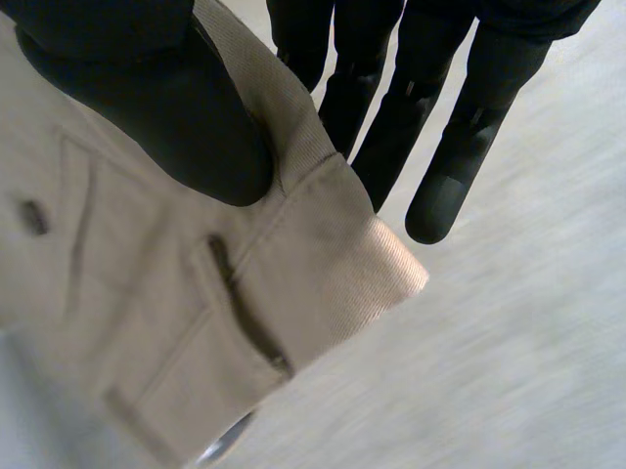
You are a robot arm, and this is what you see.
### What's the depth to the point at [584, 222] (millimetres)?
I'd estimate 548 mm.

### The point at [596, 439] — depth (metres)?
0.491 m, roughly.

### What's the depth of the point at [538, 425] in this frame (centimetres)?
49.6 cm.

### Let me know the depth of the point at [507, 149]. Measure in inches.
Roughly 22.4 in from the viewpoint.

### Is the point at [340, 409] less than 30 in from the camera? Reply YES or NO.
YES

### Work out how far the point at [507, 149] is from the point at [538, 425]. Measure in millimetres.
That's roughly 383 mm.

